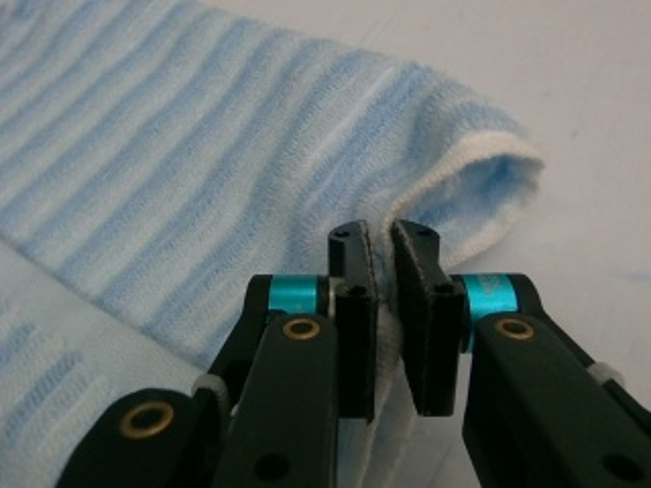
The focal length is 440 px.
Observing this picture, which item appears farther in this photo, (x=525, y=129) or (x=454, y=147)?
(x=525, y=129)

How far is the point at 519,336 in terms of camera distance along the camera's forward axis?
67 mm

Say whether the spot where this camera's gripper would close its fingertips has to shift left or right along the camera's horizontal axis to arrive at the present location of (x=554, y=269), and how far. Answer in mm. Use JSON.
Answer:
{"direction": "right", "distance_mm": 50}

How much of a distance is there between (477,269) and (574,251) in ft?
0.122

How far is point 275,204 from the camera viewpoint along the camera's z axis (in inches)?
4.93

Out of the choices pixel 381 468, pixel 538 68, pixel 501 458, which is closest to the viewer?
pixel 501 458

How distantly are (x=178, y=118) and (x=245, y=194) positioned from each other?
5.5cm

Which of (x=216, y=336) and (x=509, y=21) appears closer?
(x=216, y=336)

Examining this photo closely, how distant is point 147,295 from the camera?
0.383 feet

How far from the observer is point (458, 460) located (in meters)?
0.097

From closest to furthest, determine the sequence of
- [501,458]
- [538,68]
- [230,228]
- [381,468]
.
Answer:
[501,458], [381,468], [230,228], [538,68]

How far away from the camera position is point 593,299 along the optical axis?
0.361 ft

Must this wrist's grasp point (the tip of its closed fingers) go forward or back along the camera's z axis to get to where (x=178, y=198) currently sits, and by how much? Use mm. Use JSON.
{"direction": "forward", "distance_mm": 29}

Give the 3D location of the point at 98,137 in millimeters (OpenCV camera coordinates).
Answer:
(-87, -41, 170)

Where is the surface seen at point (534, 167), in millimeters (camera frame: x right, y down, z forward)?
(52, -19, 108)

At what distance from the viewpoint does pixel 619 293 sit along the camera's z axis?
0.110 m

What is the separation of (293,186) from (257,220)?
1.4 cm

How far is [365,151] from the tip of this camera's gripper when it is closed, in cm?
3.5

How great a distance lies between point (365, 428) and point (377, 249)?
3.9 cm

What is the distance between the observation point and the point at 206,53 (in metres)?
0.178

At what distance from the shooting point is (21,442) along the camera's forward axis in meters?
0.097

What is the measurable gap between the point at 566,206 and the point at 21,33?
246 millimetres

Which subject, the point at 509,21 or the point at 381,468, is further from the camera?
the point at 509,21

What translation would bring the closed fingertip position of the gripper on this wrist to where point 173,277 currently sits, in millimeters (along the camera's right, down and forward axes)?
(-51, 3, 6)

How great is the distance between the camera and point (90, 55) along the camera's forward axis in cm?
19.5

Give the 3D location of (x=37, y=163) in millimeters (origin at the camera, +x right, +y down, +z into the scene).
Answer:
(-110, -31, 170)

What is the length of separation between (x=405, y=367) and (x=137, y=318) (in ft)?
0.226
